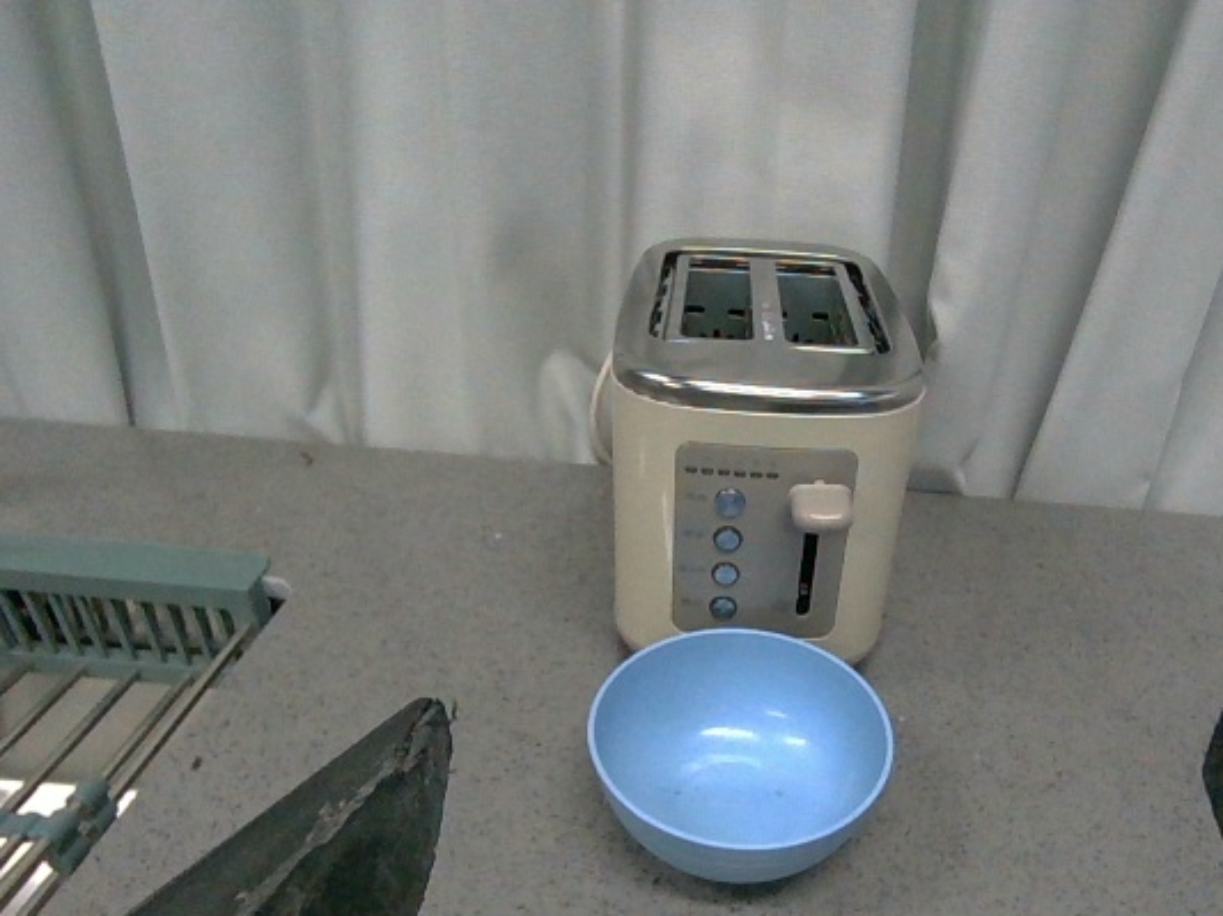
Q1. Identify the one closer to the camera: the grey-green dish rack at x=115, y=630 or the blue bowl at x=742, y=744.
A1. the blue bowl

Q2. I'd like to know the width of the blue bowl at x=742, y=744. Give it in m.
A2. 0.129 metres

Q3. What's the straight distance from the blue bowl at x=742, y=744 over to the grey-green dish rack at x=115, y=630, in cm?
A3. 43.2 centimetres

